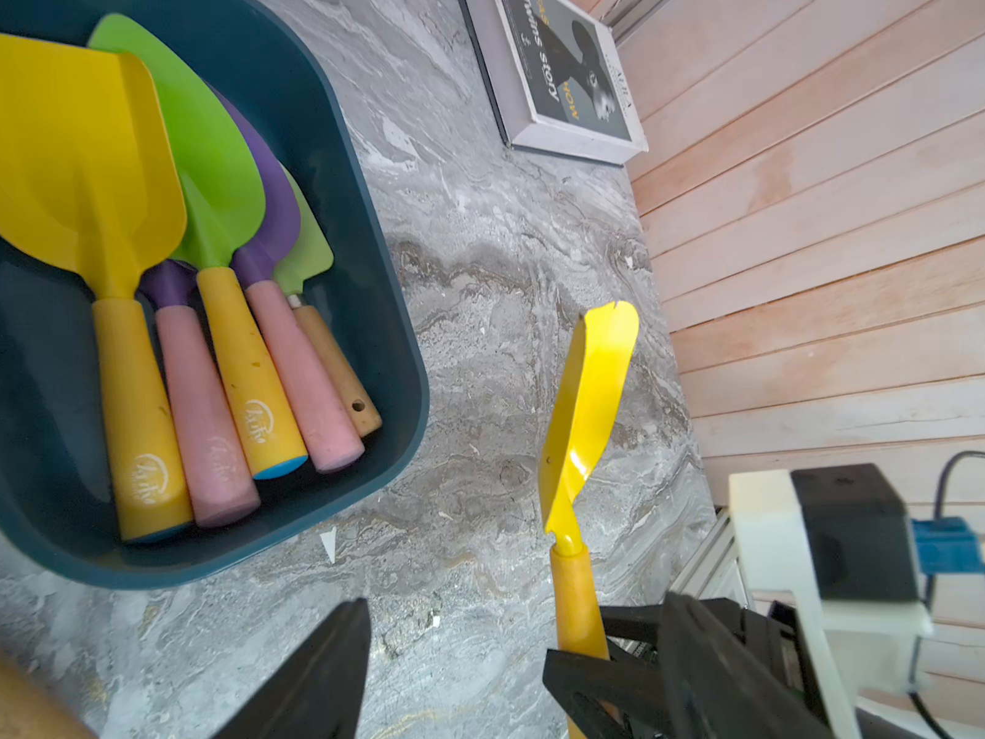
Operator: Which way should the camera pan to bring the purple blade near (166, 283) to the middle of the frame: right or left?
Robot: left
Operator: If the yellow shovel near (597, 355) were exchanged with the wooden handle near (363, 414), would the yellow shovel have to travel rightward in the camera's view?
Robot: no
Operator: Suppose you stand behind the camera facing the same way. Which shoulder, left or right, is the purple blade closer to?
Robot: left
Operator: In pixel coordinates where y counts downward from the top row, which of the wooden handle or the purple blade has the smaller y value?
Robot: the purple blade
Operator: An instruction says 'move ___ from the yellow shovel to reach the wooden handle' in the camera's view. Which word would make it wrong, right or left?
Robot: right
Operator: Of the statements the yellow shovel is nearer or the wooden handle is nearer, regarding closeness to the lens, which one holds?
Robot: the yellow shovel is nearer
